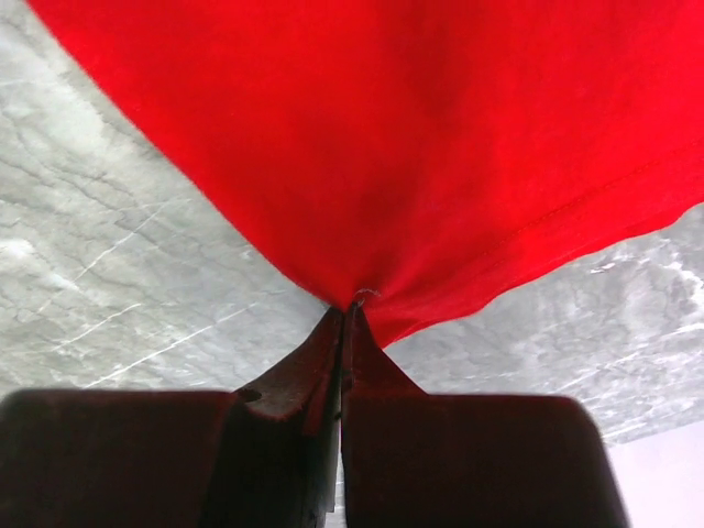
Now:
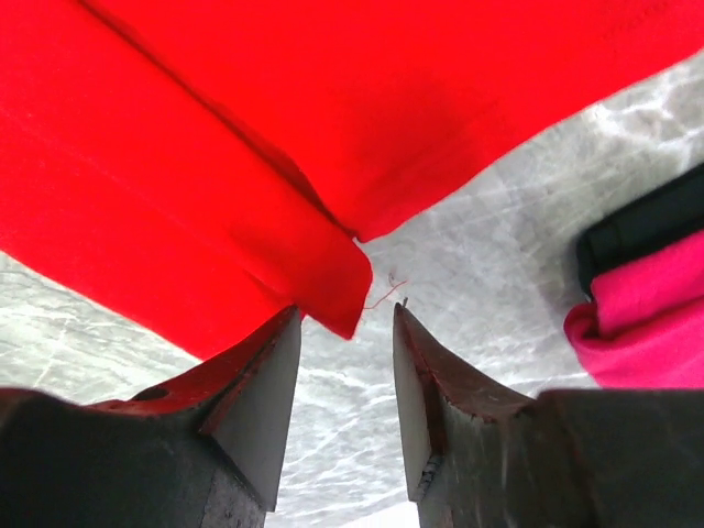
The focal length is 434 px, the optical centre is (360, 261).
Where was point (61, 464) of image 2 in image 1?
on the gripper
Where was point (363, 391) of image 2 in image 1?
[690, 312]
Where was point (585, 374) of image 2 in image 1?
out of view
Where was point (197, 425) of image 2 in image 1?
on the gripper
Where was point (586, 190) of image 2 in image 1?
out of view
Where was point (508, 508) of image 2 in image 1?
on the gripper
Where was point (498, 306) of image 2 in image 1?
out of view
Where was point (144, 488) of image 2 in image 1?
on the gripper
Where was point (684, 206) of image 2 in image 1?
out of view
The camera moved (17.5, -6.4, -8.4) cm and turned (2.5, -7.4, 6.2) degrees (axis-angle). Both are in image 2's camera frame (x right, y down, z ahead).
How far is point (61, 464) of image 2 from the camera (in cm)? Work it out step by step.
Match in image 1: it moves with the camera, so can't triangulate
Depth by eye ≈ 3.7 cm
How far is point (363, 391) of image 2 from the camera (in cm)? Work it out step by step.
Match in image 1: (690, 312)
Lens distortion: small
Corrected for the turn = (690, 312) rotated by (-2.5, 7.4, -6.2) degrees = (796, 295)
Parallax in x = 796 - 363 = 433 px
Pixels from centre = 796 - 360 = 436 px
Depth = (focal length × move right - pixels from centre × move ahead) / parallax = (434 × 17.5 - 436 × (-8.4)) / 433 = (7595 - (-3662.4)) / 433 = 11257.4 / 433 = 26.0 cm
